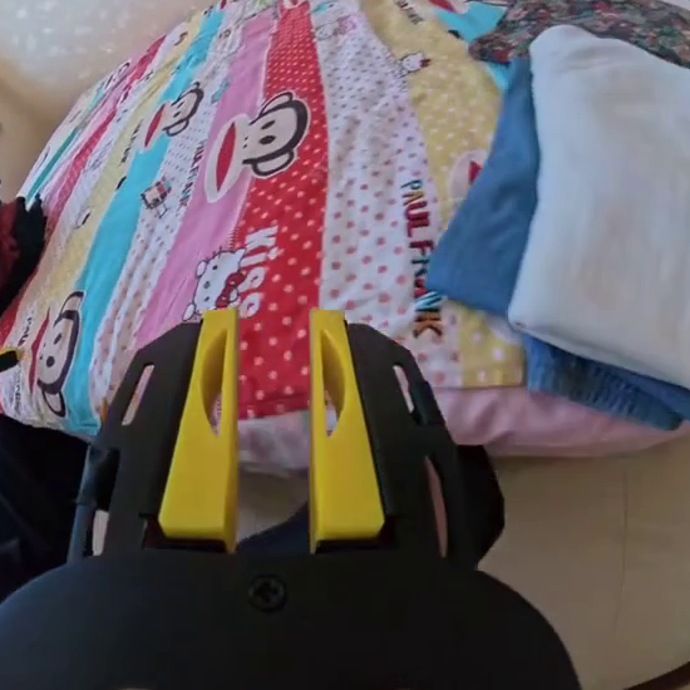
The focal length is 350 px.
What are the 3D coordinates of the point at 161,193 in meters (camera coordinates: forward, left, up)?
(0.501, 0.303, 0.257)

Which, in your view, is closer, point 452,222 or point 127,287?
point 452,222

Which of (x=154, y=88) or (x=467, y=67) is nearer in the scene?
(x=467, y=67)

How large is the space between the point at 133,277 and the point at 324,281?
0.985 feet

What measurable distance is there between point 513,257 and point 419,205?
0.114m

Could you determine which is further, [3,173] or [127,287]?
[3,173]

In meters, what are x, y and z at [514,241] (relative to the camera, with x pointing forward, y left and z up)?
(0.252, -0.133, 0.076)

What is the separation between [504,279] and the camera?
24.8 cm

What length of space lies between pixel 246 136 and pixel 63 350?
442mm

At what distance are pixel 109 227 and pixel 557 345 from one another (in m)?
0.671

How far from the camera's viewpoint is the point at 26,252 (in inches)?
23.02

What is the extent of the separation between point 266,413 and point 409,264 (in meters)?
0.177

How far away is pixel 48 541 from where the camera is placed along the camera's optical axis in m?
0.348

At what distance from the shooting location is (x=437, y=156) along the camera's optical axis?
13.33 inches

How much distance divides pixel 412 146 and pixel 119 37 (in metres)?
1.857

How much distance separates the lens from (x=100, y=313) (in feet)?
1.371

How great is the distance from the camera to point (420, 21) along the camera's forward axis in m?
0.449

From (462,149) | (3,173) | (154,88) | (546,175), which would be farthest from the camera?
(3,173)

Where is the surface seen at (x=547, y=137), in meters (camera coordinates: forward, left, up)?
(0.228, -0.168, 0.156)

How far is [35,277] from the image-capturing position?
0.550m

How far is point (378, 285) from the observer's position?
0.299m

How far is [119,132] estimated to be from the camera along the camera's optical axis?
0.723 meters

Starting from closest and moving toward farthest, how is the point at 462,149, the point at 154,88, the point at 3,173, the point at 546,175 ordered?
1. the point at 546,175
2. the point at 462,149
3. the point at 154,88
4. the point at 3,173
